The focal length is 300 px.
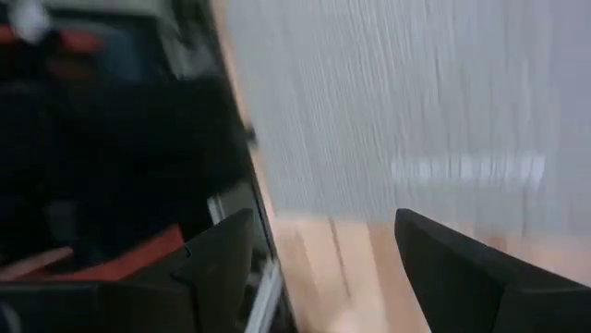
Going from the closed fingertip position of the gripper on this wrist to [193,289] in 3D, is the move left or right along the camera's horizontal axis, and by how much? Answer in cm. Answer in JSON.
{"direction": "left", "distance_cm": 3.1}

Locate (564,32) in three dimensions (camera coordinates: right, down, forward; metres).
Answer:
(0.147, -0.074, 0.164)

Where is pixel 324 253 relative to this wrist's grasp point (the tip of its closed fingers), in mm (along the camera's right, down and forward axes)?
(20, 76, 223)

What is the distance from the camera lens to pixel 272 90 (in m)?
0.32

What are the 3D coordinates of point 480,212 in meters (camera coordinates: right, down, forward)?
(0.133, 0.032, 0.216)

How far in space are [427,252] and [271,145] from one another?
269mm

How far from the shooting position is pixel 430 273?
0.08 m

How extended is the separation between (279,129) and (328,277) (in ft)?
0.57

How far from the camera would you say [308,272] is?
1.176 ft

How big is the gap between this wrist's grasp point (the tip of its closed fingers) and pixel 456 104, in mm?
154

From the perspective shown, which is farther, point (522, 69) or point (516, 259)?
point (522, 69)

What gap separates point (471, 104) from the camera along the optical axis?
0.661ft

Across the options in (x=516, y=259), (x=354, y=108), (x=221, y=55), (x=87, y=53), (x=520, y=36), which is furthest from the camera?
(x=87, y=53)

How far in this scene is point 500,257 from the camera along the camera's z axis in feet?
0.23

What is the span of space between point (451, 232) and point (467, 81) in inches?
6.08

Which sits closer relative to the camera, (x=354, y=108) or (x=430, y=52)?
(x=430, y=52)

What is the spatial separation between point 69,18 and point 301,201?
1.41 m

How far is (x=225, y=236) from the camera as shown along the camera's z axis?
0.08 meters

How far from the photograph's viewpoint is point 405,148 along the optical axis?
0.784 ft

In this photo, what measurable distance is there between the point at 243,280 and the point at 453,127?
7.38 inches

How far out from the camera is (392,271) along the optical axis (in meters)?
0.28

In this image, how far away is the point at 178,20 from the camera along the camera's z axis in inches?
12.31

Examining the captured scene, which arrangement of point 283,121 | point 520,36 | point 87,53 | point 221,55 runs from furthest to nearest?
point 87,53 > point 221,55 > point 283,121 > point 520,36

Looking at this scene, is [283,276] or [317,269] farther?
[283,276]

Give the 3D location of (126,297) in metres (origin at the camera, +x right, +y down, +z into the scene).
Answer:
(-0.022, 0.017, 0.039)

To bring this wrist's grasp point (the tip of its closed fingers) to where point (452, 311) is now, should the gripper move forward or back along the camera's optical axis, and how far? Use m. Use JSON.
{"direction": "back", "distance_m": 0.036}
